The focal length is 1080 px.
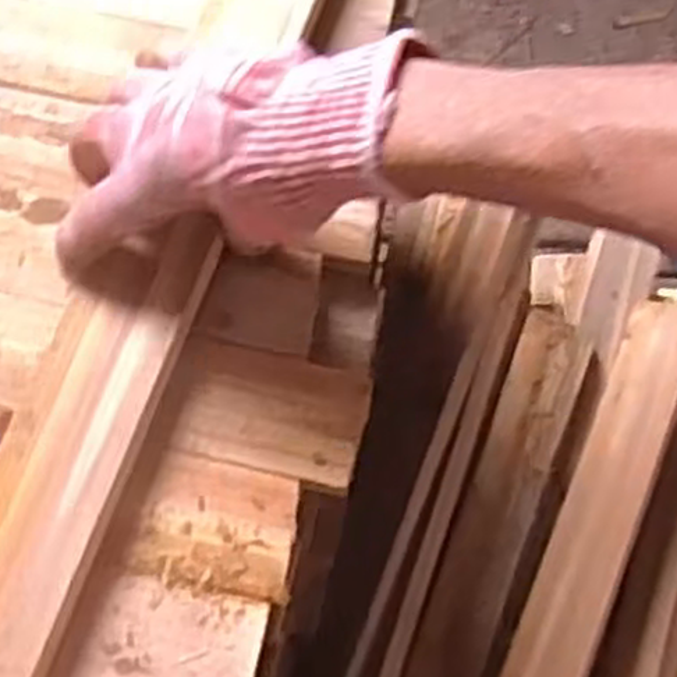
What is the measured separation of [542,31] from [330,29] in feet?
6.892

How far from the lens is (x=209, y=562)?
457 mm

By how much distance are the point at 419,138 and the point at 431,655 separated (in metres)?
0.492

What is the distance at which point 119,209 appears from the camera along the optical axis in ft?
1.436

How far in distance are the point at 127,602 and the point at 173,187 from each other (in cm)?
17.2

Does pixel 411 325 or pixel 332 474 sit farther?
pixel 411 325

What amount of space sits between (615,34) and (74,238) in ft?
7.484

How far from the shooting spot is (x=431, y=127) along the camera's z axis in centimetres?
36.9

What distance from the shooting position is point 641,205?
32.4 cm

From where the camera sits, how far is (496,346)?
807 millimetres

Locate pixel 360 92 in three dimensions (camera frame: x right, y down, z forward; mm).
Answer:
(8, -89, 387)

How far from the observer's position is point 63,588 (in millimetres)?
431

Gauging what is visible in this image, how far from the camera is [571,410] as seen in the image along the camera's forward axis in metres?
0.811

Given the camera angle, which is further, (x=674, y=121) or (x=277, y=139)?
(x=277, y=139)

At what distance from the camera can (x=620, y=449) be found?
31.64 inches

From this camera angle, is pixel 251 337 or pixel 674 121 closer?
pixel 674 121

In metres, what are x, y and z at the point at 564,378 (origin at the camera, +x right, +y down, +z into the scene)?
(0.167, 0.029, 0.812)

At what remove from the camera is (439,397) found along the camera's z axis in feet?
2.570

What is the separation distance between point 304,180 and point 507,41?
2203 millimetres

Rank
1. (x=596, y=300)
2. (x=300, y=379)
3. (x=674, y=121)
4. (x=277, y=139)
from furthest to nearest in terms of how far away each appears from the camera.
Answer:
(x=596, y=300) > (x=300, y=379) > (x=277, y=139) > (x=674, y=121)

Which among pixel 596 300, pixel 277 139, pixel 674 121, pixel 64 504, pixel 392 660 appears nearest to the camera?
pixel 674 121

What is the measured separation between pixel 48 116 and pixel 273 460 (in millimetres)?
202

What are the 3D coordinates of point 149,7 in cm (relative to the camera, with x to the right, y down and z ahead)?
(-9.4, -16.6, 53.0)
